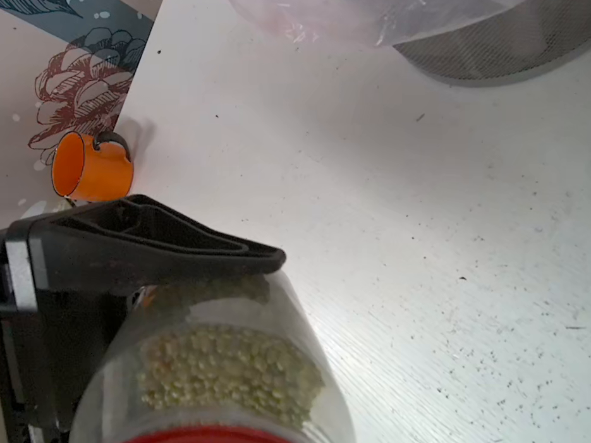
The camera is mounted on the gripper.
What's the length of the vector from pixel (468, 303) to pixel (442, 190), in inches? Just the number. 3.5
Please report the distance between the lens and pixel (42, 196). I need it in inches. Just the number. 26.4
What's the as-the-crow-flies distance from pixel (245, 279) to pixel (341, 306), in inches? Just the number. 11.2
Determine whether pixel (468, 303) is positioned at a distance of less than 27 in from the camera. yes
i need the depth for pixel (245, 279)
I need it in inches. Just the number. 5.8
